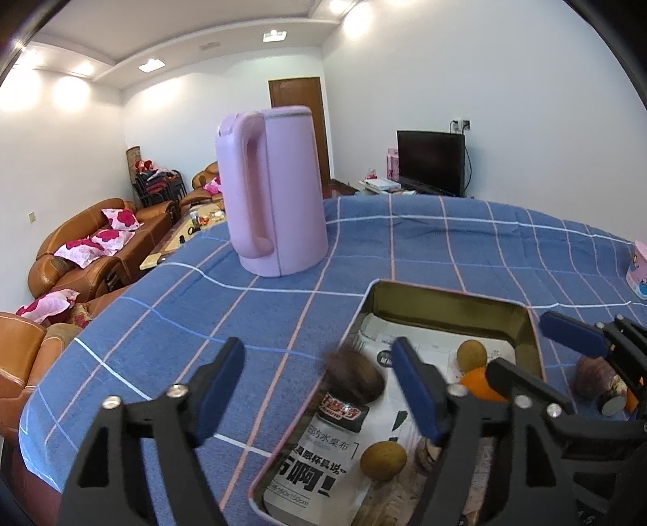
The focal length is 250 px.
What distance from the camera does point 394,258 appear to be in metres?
0.334

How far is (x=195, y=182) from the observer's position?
321.2 centimetres

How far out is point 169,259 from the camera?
1.125 ft

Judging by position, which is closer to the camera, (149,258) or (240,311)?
(240,311)

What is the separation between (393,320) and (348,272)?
105 mm

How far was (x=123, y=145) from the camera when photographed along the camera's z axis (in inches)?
107.63

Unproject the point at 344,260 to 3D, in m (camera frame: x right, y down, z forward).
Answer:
(0.039, -0.022, 0.343)

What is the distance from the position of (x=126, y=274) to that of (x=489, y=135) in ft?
9.119

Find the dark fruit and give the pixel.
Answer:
(356, 376)

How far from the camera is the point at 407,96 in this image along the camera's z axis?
1.677 m

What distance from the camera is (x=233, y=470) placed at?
11.9 centimetres

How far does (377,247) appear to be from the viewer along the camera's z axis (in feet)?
1.185

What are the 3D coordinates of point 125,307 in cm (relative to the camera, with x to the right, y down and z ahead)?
(-23.5, 3.8, 23.7)

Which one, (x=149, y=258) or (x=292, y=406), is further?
(x=149, y=258)

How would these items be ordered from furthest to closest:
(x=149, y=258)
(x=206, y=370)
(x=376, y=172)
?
1. (x=376, y=172)
2. (x=149, y=258)
3. (x=206, y=370)

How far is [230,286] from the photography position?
0.311 m

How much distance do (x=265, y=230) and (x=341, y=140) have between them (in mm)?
3792

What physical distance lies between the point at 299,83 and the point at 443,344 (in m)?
4.510
